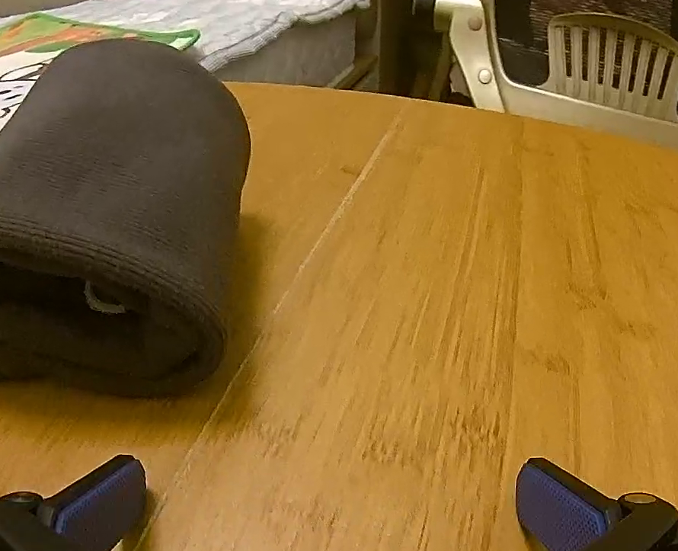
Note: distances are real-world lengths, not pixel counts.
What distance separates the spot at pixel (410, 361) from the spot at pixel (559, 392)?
0.053 m
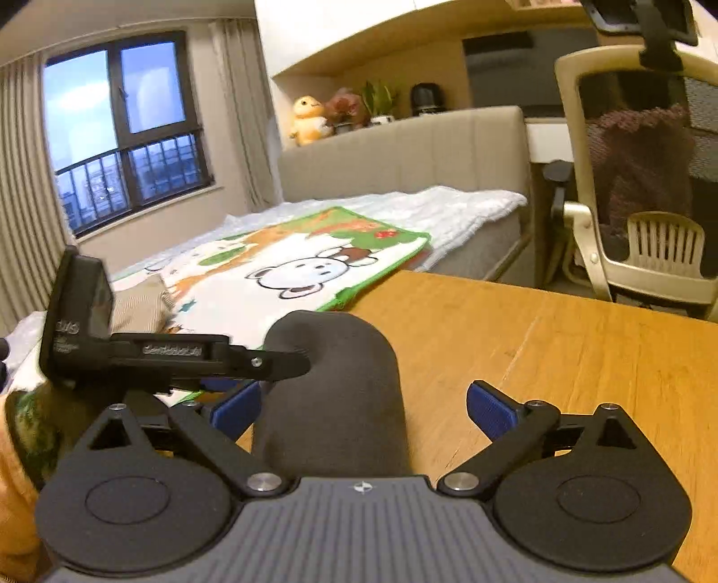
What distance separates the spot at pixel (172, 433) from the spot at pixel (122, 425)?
0.015 m
